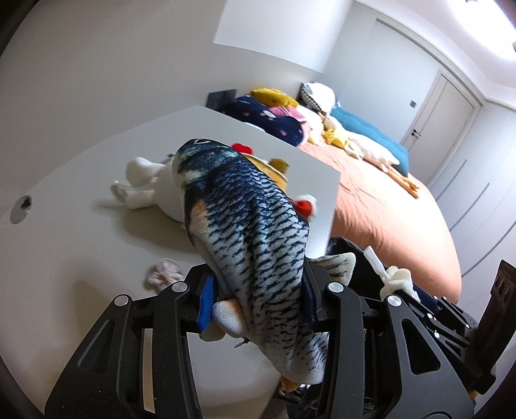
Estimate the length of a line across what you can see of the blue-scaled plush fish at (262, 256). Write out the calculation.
Real span ≈ 5.0 cm
Edge pixels: (216, 280), (307, 235)
Span in pixels = √((307 - 216)² + (280 - 235)²) = 102 px
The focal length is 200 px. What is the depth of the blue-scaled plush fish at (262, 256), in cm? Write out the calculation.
Distance from the camera = focal length · real span / span in pixels = 200 · 5.0 / 102 = 9.8 cm
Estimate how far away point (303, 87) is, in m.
1.615
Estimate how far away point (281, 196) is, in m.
0.105
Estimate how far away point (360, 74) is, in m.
2.120
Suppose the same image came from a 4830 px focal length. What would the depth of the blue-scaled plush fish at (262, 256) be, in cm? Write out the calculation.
Distance from the camera = focal length · real span / span in pixels = 4830 · 5.0 / 102 = 236.8 cm
